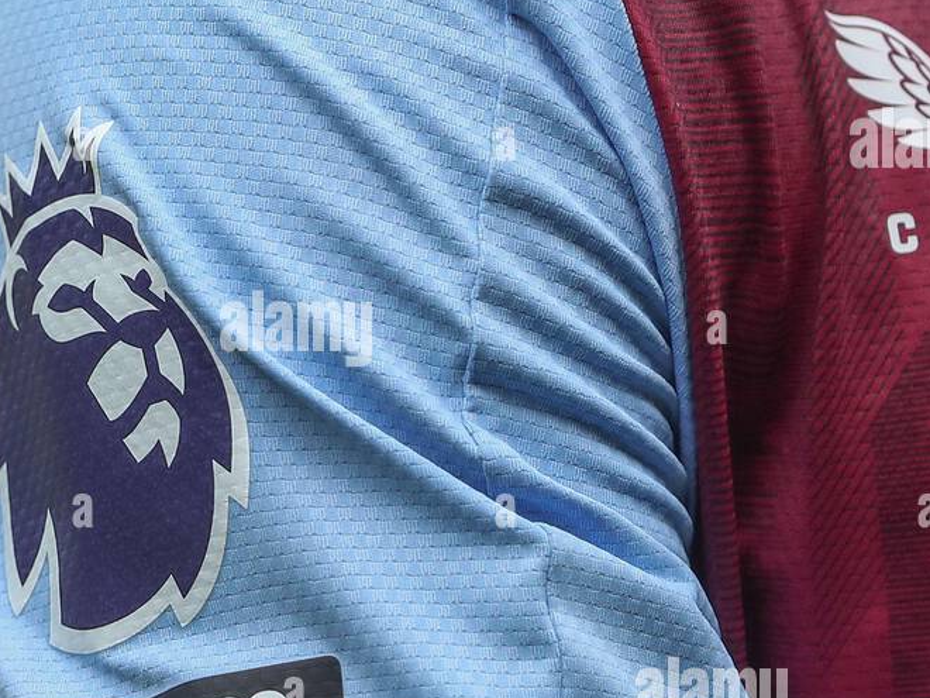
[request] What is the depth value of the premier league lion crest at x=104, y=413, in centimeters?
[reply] 37.8 centimeters
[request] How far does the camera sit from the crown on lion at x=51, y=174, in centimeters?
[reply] 38.4 centimeters
